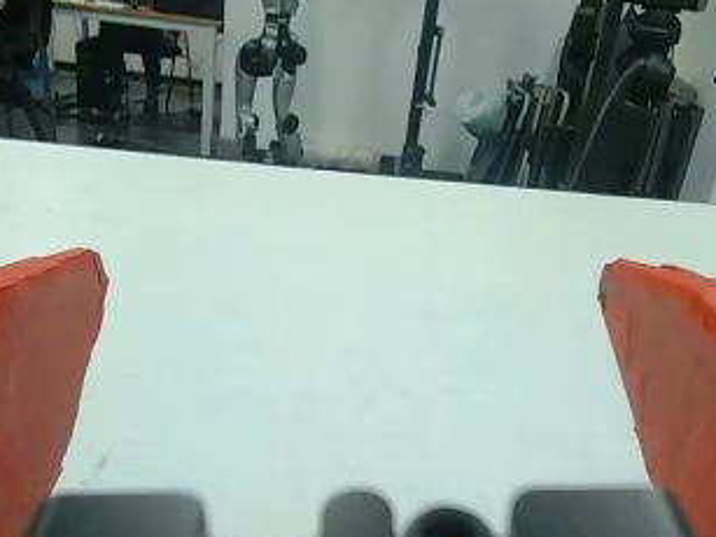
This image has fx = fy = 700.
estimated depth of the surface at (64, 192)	57.0 centimetres.
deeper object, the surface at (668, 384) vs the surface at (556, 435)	The surface at (556, 435).
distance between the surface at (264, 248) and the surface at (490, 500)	29.7 centimetres.
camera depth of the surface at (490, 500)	25.0 centimetres.
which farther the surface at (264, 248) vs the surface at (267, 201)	The surface at (267, 201).
